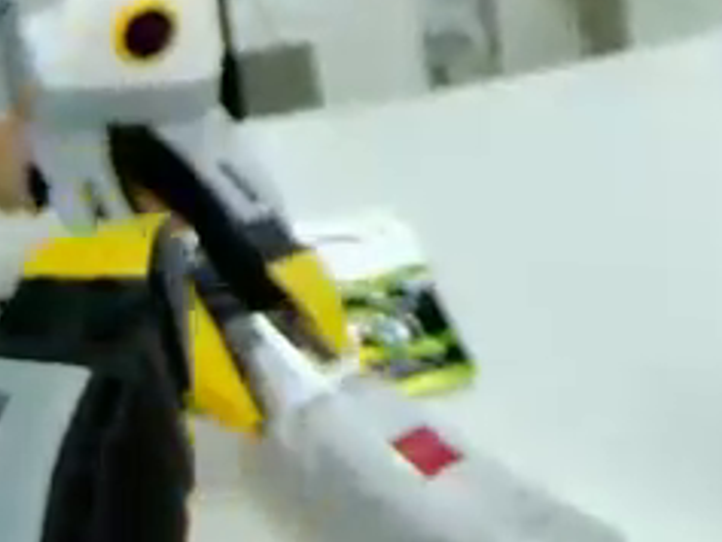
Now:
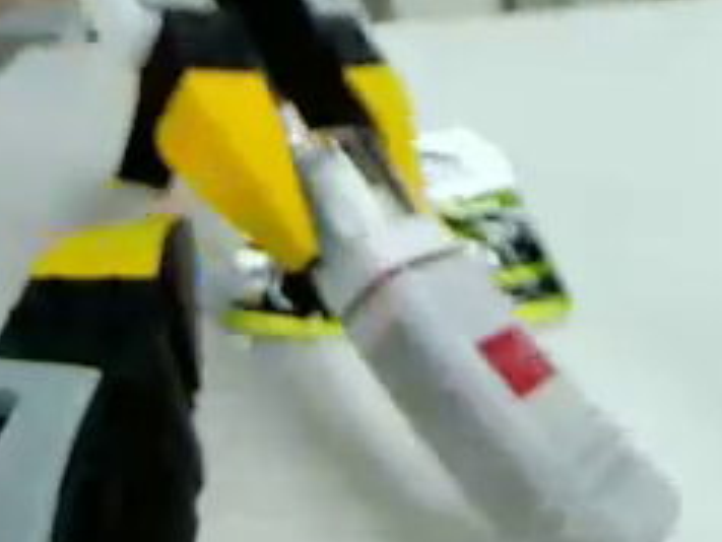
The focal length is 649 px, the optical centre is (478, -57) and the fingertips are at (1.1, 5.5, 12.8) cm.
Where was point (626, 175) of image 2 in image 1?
[534, 242]
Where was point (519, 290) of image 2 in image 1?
[425, 359]
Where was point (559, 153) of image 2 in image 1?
[470, 227]
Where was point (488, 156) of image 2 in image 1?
[396, 234]
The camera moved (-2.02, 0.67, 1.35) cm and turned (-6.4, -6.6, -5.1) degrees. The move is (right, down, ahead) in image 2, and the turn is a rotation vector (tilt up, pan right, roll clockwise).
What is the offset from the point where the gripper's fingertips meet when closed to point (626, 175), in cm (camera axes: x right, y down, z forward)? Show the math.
Same point in image 1: (534, 242)
Lens distortion: too large to triangulate
Depth ~ 30.7 cm
Right of the camera ~ 7.5 cm
Down from the camera ~ 11.7 cm
Offset = (right, down, depth) - fingertips = (7.5, 11.7, 30.7) - (1.1, 5.5, 12.8) = (6.4, 6.2, 17.9) cm
If I closed now, would that point be between the fingertips? no
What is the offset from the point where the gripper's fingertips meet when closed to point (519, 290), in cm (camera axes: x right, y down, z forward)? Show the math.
Same point in image 1: (425, 359)
Lens distortion: too large to triangulate
Depth ~ 20.6 cm
Right of the camera ~ 1.5 cm
Down from the camera ~ 12.3 cm
Offset = (right, down, depth) - fingertips = (1.5, 12.3, 20.6) - (1.1, 5.5, 12.8) = (0.4, 6.8, 7.8) cm
If I closed now, would that point be between the fingertips? no
